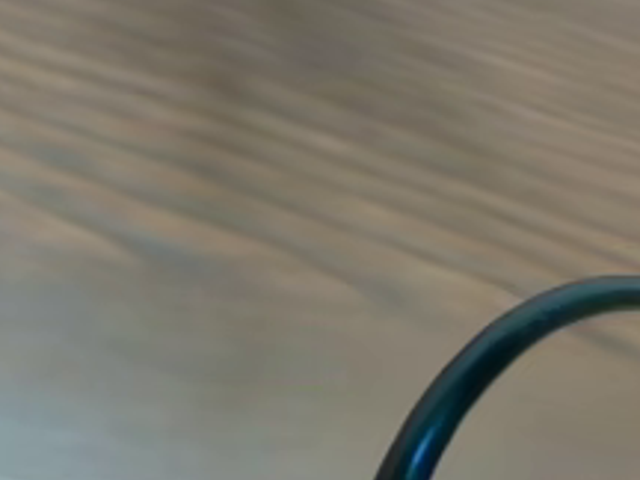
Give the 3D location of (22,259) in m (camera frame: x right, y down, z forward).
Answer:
(-0.105, 0.007, 0.345)

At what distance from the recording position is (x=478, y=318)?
379 millimetres

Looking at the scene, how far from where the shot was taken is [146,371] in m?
0.35

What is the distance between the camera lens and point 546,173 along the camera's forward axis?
0.40m

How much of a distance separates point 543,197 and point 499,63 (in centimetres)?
5.8

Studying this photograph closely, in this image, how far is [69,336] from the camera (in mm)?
345

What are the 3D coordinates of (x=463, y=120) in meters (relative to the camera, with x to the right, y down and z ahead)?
(0.058, -0.049, 0.389)

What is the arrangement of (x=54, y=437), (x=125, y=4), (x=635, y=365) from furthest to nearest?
(x=635, y=365) > (x=125, y=4) > (x=54, y=437)

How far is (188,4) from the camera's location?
0.37 metres

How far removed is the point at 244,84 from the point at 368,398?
12.9 centimetres

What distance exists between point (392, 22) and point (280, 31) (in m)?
0.05

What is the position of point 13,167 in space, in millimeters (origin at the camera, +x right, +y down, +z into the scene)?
(-109, -26, 348)

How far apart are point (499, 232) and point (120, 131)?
0.502 feet

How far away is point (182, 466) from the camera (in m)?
0.35

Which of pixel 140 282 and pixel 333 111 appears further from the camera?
pixel 333 111

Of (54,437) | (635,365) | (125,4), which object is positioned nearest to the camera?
(54,437)

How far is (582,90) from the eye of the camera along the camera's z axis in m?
0.40

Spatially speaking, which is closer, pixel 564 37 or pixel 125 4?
pixel 125 4

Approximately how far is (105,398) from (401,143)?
0.15 m

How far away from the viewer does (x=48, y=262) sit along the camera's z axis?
1.137ft

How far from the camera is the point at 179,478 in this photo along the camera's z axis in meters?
0.35

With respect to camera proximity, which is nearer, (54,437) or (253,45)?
(54,437)

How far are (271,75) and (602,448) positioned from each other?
0.654 ft
